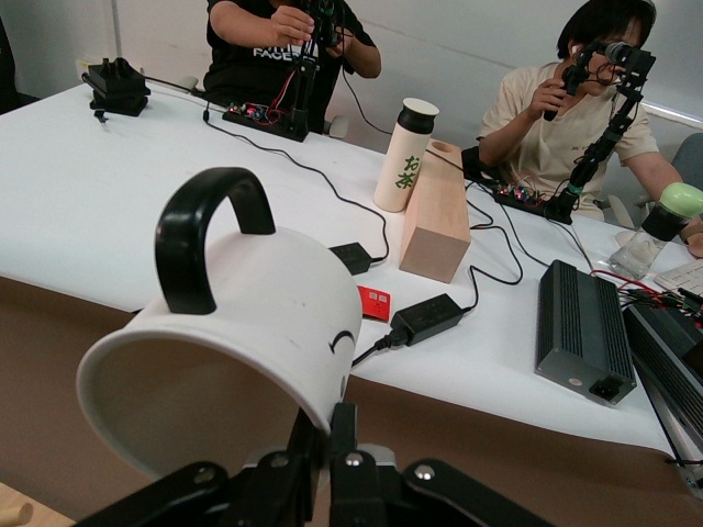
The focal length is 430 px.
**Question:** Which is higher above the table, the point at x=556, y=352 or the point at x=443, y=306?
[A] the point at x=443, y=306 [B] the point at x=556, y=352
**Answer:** [B] the point at x=556, y=352

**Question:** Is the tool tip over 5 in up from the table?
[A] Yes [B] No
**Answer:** [A] Yes

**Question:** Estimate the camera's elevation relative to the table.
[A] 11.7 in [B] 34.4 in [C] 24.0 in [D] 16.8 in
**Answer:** [D] 16.8 in

